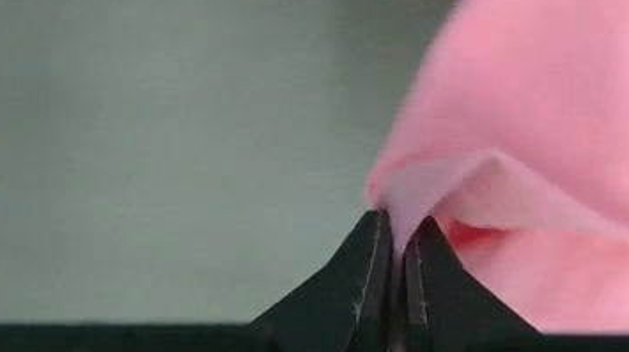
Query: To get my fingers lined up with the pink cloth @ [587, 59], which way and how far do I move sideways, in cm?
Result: Right by 5.2 cm.
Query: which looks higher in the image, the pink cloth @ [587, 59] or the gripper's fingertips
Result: The pink cloth @ [587, 59].
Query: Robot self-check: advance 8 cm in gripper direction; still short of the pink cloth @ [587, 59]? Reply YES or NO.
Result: NO.
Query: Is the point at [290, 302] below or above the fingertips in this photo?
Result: Below.
